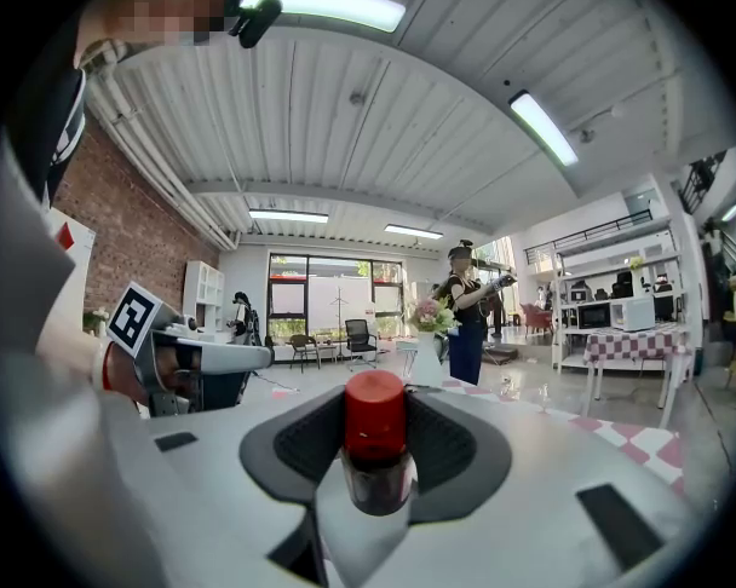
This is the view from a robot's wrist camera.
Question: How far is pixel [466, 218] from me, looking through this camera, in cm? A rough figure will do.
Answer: 334 cm

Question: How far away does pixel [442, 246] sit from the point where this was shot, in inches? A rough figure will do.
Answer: 191 in

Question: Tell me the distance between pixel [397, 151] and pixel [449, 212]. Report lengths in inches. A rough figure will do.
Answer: 59 in

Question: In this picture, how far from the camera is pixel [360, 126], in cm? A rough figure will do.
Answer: 149 cm

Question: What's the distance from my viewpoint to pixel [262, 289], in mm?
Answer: 3955 mm

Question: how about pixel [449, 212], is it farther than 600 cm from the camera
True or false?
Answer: False

